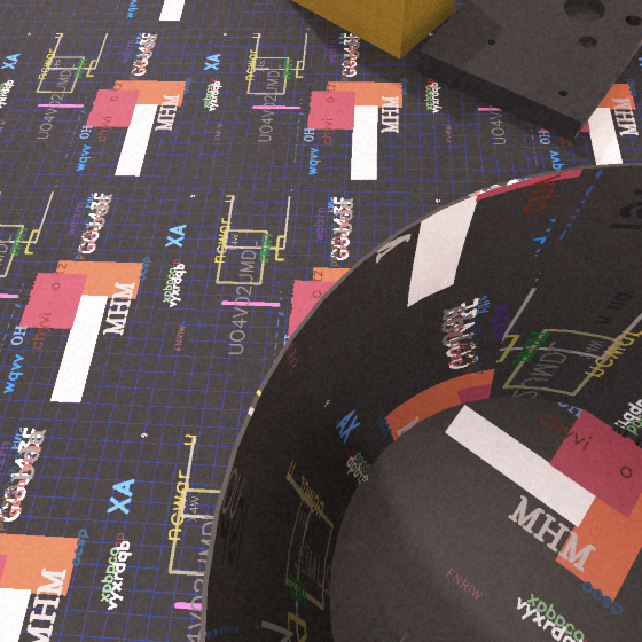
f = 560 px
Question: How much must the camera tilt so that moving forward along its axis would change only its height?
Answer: ~27 degrees.

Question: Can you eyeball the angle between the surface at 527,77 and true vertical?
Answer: ~90 degrees.

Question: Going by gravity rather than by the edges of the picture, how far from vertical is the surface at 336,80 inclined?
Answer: ~90 degrees.

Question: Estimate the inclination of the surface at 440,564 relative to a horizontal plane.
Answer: ~0 degrees.

